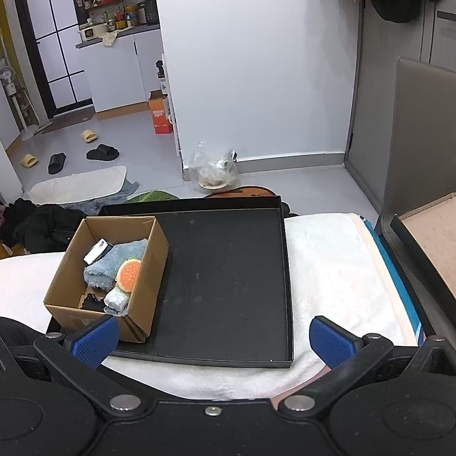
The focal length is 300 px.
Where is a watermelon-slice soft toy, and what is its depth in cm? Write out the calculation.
Pixel: (128, 271)
Opposite edges: (122, 290), (132, 258)
Size in pixels = sqrt((132 - 122)**2 + (290 - 258)**2) = 34 px
Real size ~ 5.5 cm
Distance from the camera = focal length * real size / size in pixels = 300 * 5.5 / 34 = 48.5 cm
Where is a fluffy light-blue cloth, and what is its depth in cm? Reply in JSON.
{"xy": [100, 275], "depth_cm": 48.5}
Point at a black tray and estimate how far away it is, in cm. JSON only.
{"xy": [223, 307], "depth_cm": 49.0}
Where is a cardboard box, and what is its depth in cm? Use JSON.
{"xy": [159, 107], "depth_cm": 184.4}
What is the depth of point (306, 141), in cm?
146.5
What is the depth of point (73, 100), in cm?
264.4
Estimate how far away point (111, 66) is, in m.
2.036
